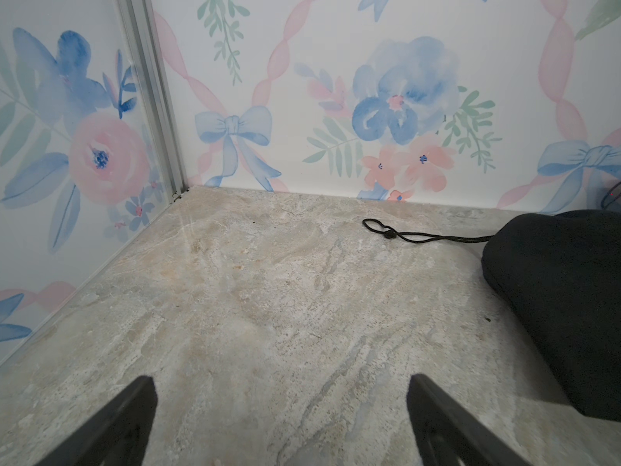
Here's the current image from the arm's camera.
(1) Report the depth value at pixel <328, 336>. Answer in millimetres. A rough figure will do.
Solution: 238mm.
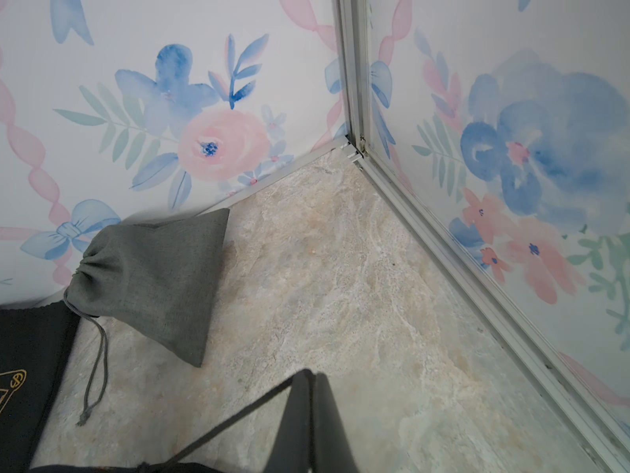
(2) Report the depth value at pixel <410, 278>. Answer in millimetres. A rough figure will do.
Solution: 367mm.
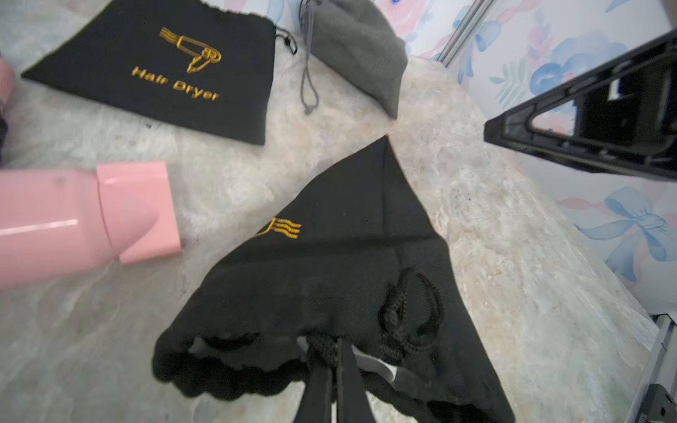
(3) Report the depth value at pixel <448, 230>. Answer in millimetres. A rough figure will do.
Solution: 341mm.
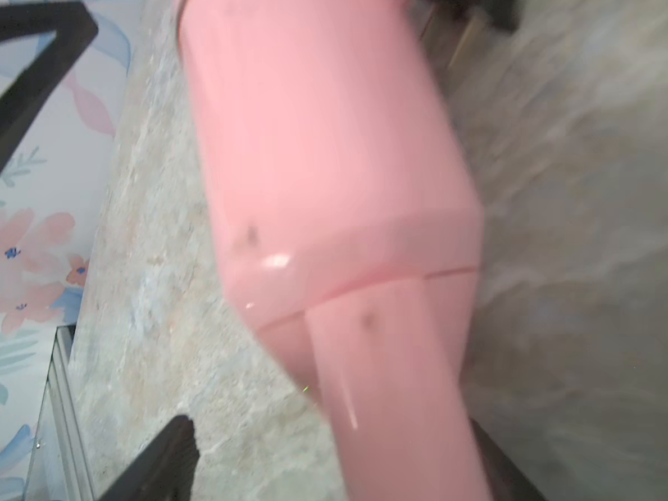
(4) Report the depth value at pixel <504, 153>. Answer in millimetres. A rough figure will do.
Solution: 103mm.
